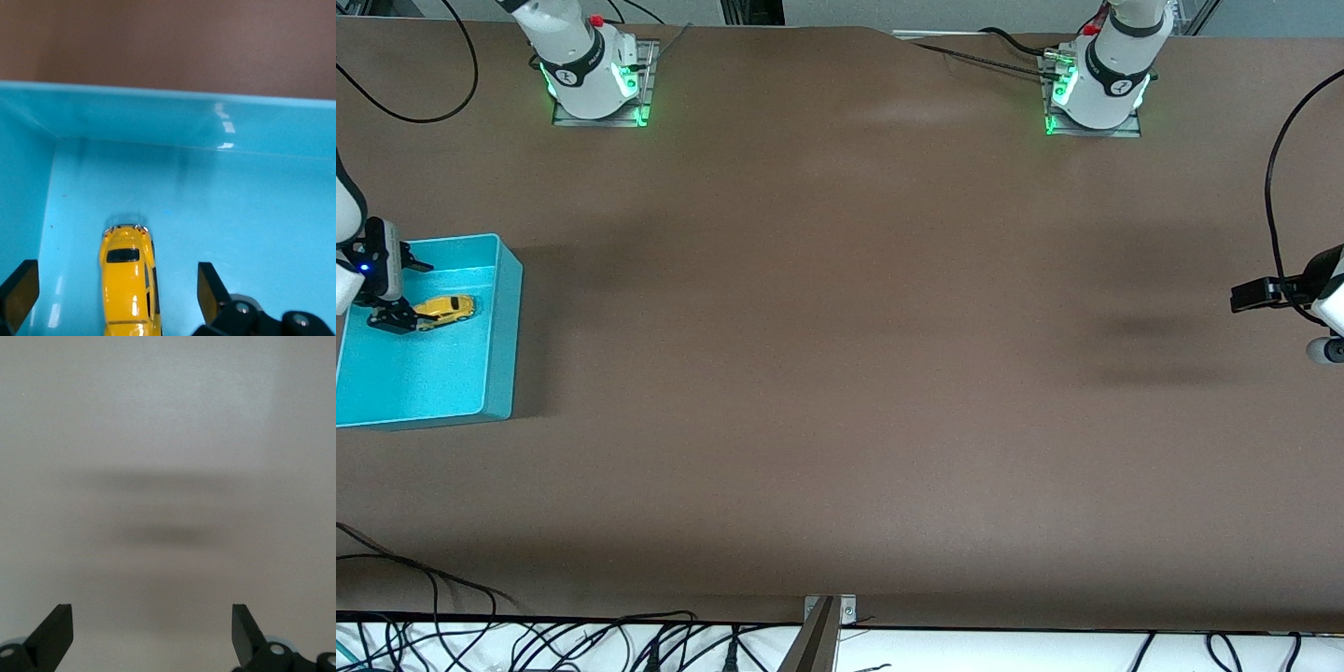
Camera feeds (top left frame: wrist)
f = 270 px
Prompt: How long is a straight line from the fingertips to the yellow beetle car at (128, 280)? A rough figure will do. Reply in plain English.
Response: The yellow beetle car at (128, 280) is 5 cm away.

